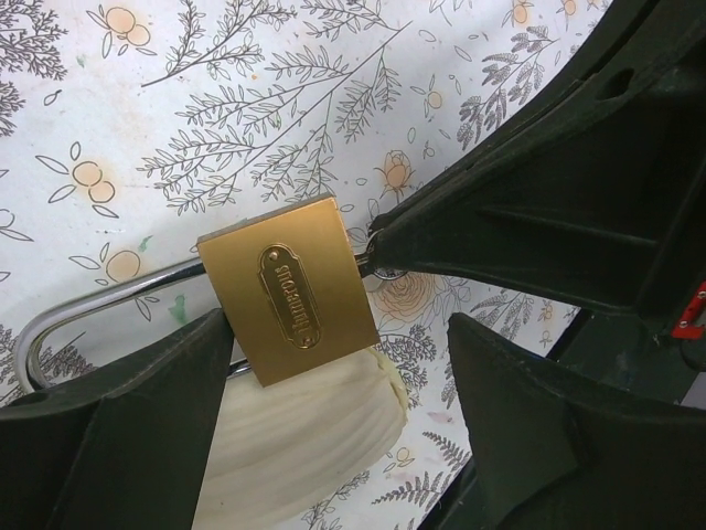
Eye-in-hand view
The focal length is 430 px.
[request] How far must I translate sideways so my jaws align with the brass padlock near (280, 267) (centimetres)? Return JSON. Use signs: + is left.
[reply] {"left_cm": 1.9}
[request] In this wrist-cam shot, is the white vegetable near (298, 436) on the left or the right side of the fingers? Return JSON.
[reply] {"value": "left"}
